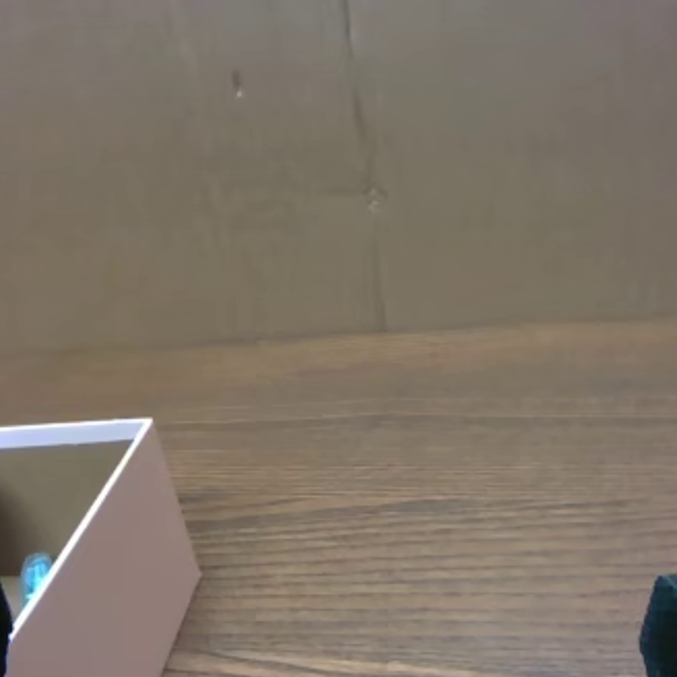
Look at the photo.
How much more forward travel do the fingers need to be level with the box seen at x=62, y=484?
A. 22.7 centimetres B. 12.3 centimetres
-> A. 22.7 centimetres
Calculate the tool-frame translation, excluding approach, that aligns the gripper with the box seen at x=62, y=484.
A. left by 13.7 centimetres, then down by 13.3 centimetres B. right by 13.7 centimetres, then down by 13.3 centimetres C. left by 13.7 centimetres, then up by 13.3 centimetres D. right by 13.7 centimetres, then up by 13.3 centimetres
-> A. left by 13.7 centimetres, then down by 13.3 centimetres
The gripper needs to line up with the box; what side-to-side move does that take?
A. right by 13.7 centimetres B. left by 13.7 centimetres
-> B. left by 13.7 centimetres
